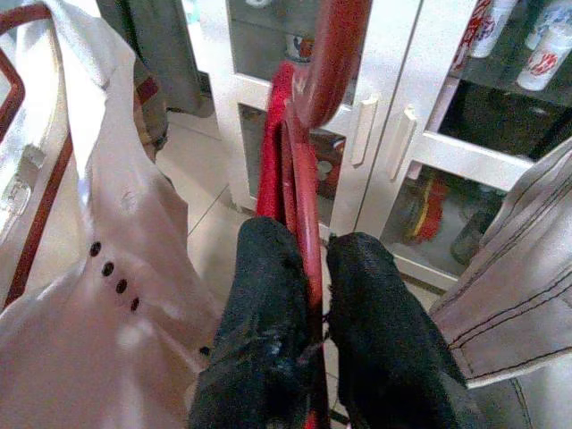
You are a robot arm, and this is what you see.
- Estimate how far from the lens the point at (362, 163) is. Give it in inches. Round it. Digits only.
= 27
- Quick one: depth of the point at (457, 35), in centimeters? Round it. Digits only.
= 47
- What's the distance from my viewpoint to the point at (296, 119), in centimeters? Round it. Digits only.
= 10
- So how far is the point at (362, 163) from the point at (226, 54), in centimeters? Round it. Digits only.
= 32
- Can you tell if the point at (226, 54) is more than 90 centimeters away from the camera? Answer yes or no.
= No.
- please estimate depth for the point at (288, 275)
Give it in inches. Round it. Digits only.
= 3
